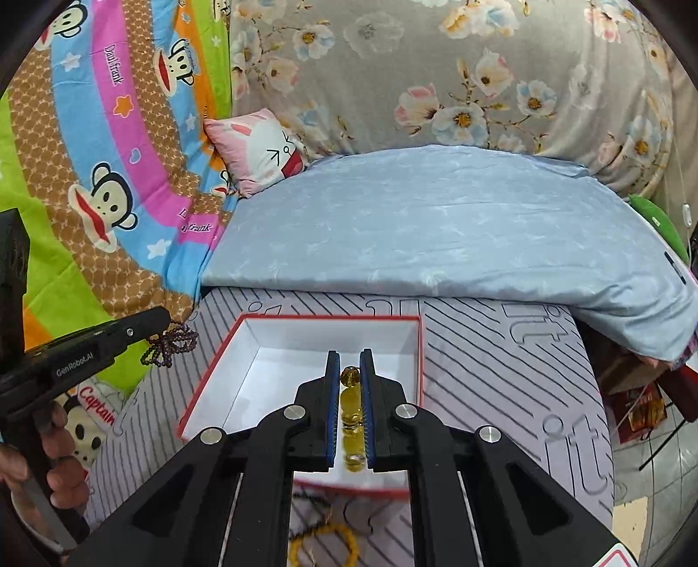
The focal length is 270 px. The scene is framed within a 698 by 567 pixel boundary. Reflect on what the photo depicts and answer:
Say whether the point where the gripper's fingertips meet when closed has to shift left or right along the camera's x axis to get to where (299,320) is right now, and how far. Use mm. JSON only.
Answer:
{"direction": "left", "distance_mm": 63}

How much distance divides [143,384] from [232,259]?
0.310 meters

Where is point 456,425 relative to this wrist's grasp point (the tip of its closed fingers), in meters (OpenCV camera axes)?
(0.108, 0.099, 0.110)

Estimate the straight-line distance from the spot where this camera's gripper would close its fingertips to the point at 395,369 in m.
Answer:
0.195

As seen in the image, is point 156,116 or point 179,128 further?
point 179,128

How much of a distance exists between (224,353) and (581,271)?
0.554 metres

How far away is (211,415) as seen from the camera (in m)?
0.261

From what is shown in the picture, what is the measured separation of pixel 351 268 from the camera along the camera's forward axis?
0.433 metres

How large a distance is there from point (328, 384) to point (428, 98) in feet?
3.492

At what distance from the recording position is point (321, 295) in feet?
1.449

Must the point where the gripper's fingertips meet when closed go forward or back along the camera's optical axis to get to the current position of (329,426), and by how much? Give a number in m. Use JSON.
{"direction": "back", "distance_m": 0.058}

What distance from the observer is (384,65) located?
71.5 cm

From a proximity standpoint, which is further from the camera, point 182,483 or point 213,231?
point 213,231

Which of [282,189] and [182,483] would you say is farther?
[282,189]

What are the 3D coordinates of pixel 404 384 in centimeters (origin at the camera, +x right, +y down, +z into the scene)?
(6.1, 10.3, 29.1)

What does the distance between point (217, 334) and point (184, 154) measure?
60.9 centimetres

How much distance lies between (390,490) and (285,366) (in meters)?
0.224

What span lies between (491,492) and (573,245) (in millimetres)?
553

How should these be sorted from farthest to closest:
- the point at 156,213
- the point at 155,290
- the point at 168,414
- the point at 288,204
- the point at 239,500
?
1. the point at 288,204
2. the point at 156,213
3. the point at 155,290
4. the point at 168,414
5. the point at 239,500

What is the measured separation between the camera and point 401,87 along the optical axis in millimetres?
773

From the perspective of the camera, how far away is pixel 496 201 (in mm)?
565

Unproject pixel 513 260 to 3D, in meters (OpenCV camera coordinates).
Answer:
(0.264, -0.053, 0.381)

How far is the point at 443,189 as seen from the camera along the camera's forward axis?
2.137 feet

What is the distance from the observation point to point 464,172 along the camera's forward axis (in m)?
0.751

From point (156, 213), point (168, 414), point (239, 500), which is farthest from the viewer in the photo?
point (156, 213)

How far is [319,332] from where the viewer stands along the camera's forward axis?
0.327 m

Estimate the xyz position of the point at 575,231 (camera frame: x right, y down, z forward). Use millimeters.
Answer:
(493, -136, 429)
